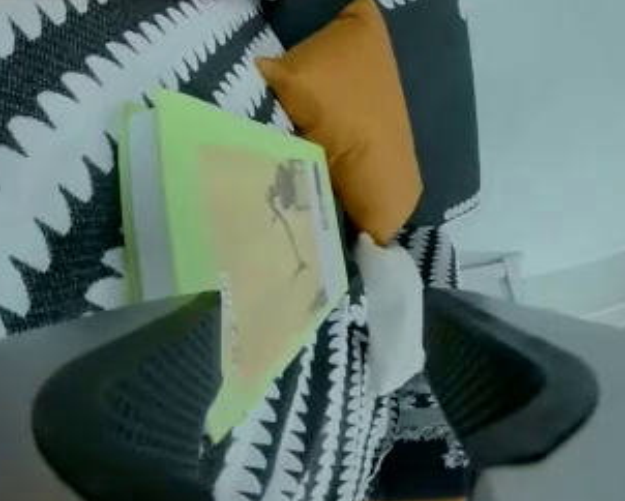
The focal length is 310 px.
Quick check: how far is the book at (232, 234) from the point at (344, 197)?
30.9 cm

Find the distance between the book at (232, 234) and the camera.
18.1 cm

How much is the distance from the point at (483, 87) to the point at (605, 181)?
63.6 cm

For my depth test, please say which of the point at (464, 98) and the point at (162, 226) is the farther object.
The point at (464, 98)

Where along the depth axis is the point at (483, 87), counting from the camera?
52.6 cm

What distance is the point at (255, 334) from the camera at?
19.5 cm

